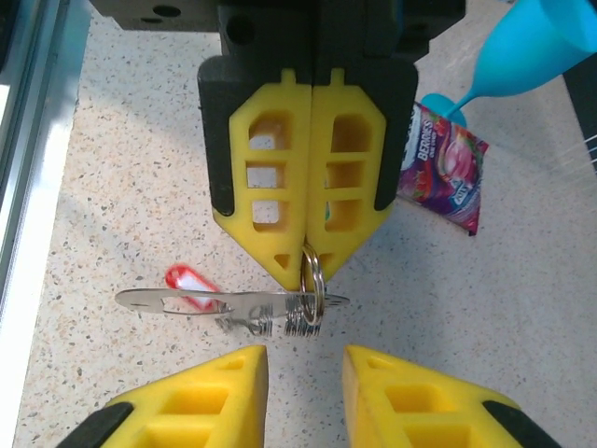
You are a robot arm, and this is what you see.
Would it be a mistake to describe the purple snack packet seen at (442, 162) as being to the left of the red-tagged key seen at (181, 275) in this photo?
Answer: Yes
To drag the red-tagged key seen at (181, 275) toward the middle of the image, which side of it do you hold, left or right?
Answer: Right
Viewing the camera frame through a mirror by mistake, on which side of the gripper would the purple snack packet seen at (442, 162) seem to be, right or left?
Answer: Left
